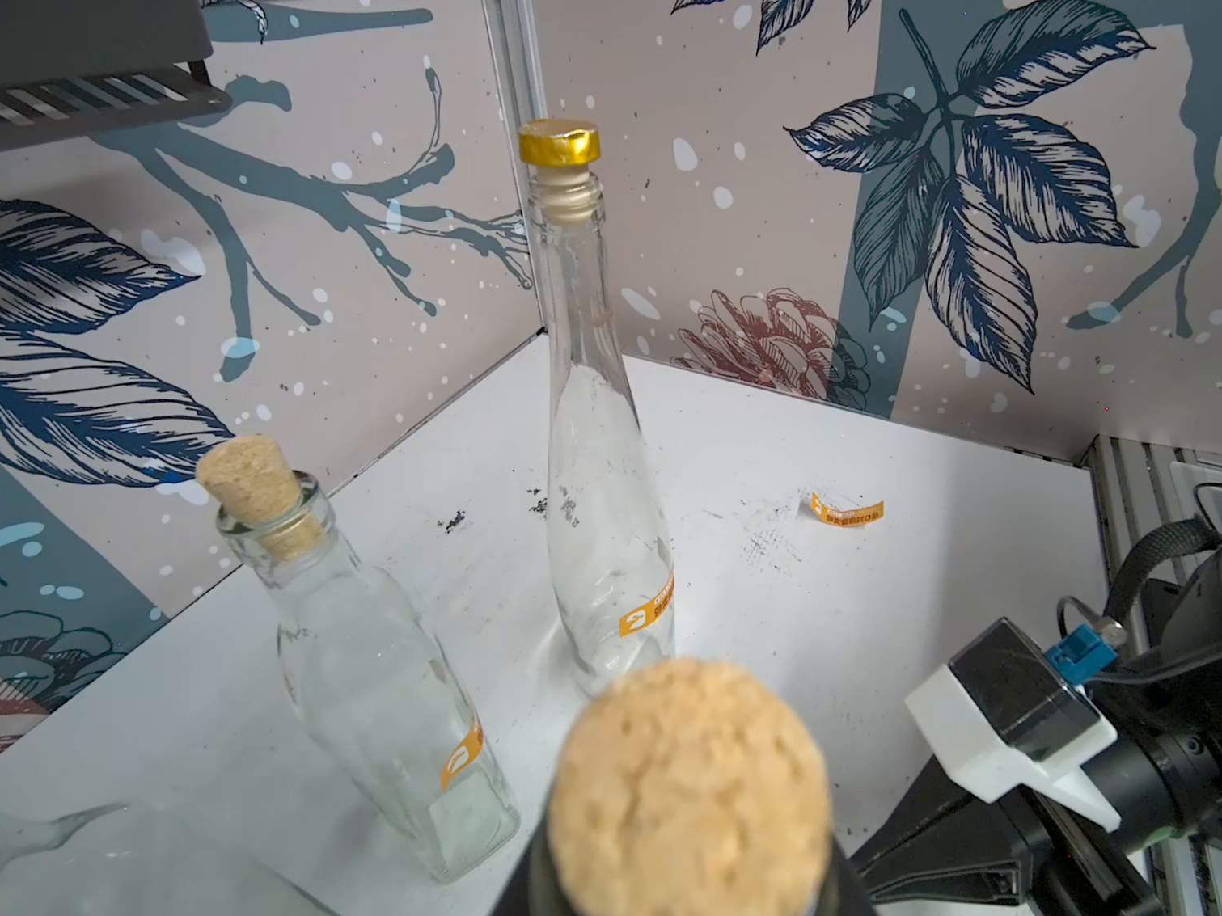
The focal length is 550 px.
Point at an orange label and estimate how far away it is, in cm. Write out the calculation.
Location: (646, 614)
Edge pixels: (621, 635), (673, 590)
Apparent size = √((673 − 621)² + (635 − 590)²) = 69 px
Physical size ≈ 3.9 cm
Distance from the camera = focal length × physical size / apparent size = 550 × 3.9 / 69 = 31.1 cm
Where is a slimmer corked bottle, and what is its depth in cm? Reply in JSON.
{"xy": [382, 705], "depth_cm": 21.4}
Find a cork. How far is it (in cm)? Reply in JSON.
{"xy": [247, 476], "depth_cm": 16.2}
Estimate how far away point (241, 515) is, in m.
0.168
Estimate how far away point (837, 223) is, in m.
0.592
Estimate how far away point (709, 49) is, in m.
0.548
